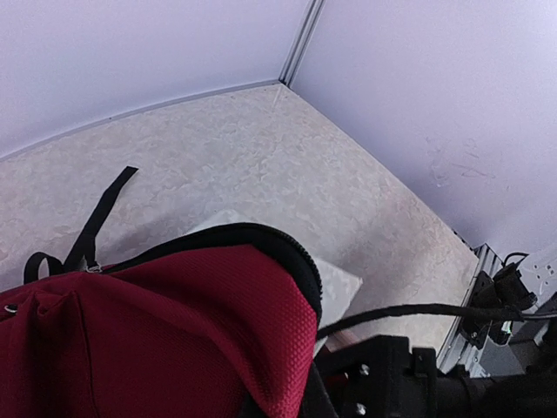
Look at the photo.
How far back from the lens is the surface at x=513, y=212 (metres)? Format: JSON
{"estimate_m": 0.58}
ok so the surface at x=452, y=58 and the surface at x=48, y=37, which one is further away from the camera in this shot
Format: JSON
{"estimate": "surface at x=452, y=58"}
Report the depth value at the surface at x=296, y=407. Give it in metres. Format: JSON
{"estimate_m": 0.06}
Which one is more distant from the lens: the surface at x=499, y=357 or the surface at x=520, y=134? Format: JSON
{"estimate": "surface at x=520, y=134"}
What depth does the camera see the surface at x=365, y=57 at (metres)? Format: JSON
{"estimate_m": 0.70}
Measure how far the surface at x=296, y=407 and the surface at x=520, y=134 are from each other. Give it in metres. Format: JSON
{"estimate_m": 0.72}
Judging from the image, how far is the surface at x=365, y=57 from the surface at x=48, y=37 (metres)? Format: JSON
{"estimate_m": 0.70}
